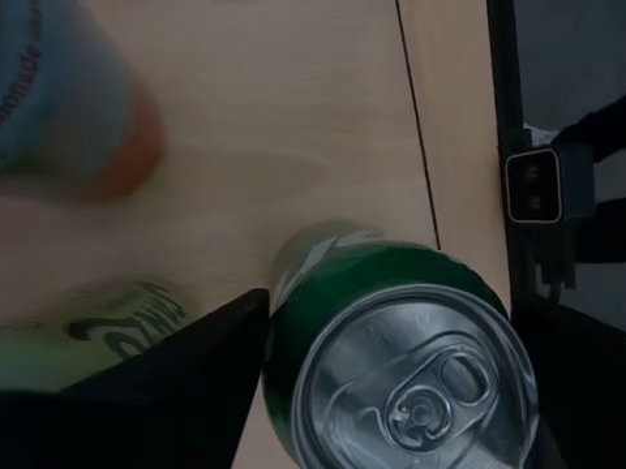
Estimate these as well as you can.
Depth difference? the spot at pixel (434, 94) vs. the green can at (391, 358). Reply in plain English.
The gap is 16.0 centimetres.
depth check: the spot at pixel (77, 280) vs the spot at pixel (547, 72), which is farther
Reply in plain English.
The spot at pixel (547, 72).
Relative to the camera, is the spot at pixel (142, 68) farther off than the spot at pixel (497, 442)? (Y/N)
Y
